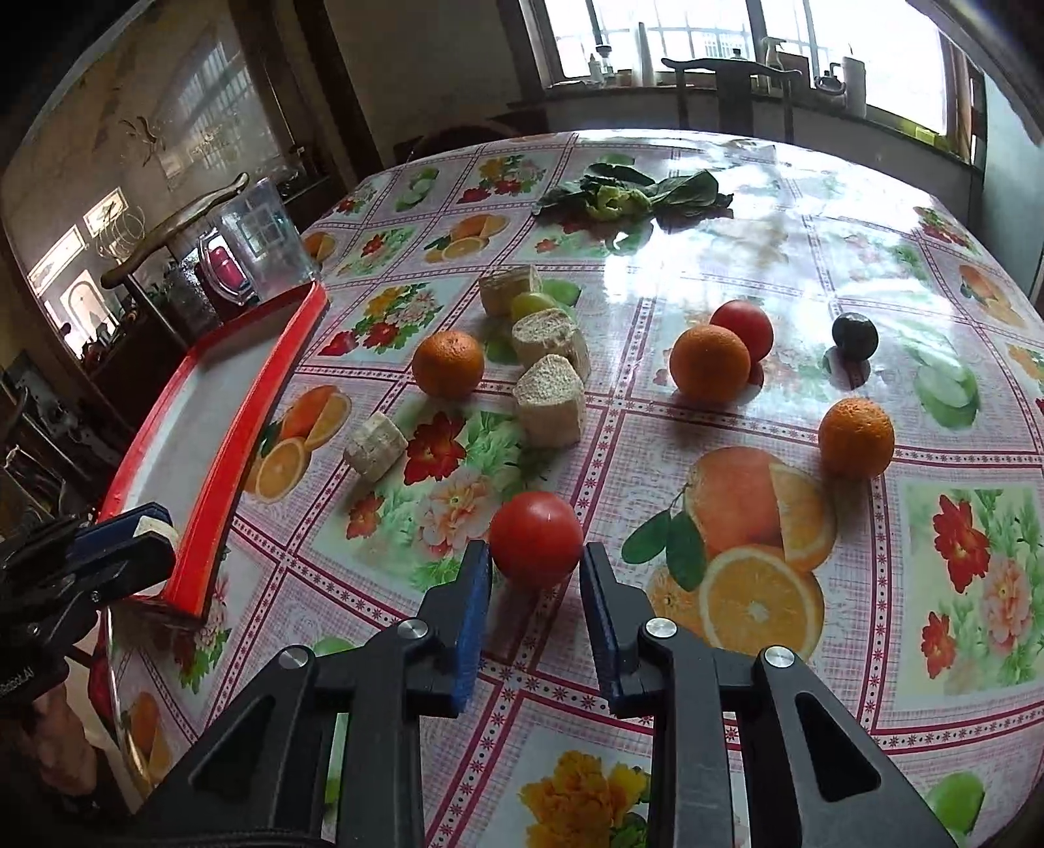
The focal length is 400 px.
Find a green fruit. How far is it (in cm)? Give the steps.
Position in the image: (530, 301)
Edges: (510, 310), (550, 295)
Size in pixels = sqrt((550 - 510)**2 + (310 - 295)**2) = 43 px
Real size ~ 2.4 cm
Distance = focal length * real size / size in pixels = 400 * 2.4 / 43 = 22.3 cm
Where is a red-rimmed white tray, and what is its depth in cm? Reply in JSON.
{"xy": [186, 457], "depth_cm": 24.4}
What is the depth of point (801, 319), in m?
0.190
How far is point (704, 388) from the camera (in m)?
0.157
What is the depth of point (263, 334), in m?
0.328
